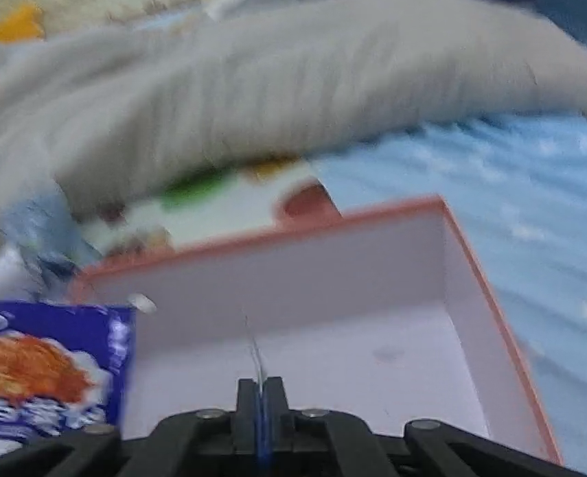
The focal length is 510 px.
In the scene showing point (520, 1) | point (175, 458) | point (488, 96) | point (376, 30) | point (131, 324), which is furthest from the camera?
point (520, 1)

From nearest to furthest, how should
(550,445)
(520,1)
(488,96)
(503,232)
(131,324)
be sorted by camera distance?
(550,445), (131,324), (503,232), (488,96), (520,1)

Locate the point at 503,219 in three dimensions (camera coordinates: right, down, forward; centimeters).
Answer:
(22.6, -2.3, 51.6)

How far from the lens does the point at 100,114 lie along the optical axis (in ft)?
2.183

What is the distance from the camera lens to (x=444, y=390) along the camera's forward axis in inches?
15.10

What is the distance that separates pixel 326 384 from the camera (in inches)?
16.25

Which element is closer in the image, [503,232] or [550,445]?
[550,445]

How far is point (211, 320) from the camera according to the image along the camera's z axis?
0.449 meters

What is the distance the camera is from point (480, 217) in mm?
528

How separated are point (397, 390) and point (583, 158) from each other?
0.399m

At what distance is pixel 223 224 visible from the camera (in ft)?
2.027

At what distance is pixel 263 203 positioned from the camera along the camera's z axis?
0.635 m

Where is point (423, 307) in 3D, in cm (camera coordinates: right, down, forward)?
(11.8, 6.2, 45.2)

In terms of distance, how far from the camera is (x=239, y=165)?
2.351ft

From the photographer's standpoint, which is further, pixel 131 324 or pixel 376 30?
pixel 376 30

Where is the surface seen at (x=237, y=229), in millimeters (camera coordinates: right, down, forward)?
(-66, -11, 605)

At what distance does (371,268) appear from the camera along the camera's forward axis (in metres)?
0.424

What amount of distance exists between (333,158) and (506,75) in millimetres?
270

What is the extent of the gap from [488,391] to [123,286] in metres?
0.308

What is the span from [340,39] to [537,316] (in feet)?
1.637

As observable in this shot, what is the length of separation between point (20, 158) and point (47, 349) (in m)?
0.528

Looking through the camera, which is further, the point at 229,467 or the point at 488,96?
the point at 488,96

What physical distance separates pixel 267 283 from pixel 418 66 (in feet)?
1.300
